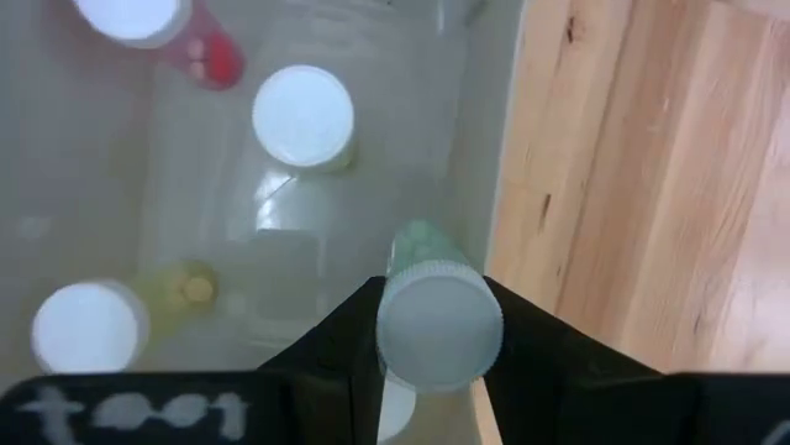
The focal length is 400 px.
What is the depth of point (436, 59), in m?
0.169
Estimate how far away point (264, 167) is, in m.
0.167
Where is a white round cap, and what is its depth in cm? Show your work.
Position in the image: (303, 106)
Endpoints: (303, 66), (303, 167)
Size in pixels = 167 − 66 = 101 px
Real size ≈ 2.6 cm
Distance = focal length × real size ÷ size in pixels = 400 × 2.6 ÷ 101 = 10.3 cm
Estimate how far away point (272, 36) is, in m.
0.165
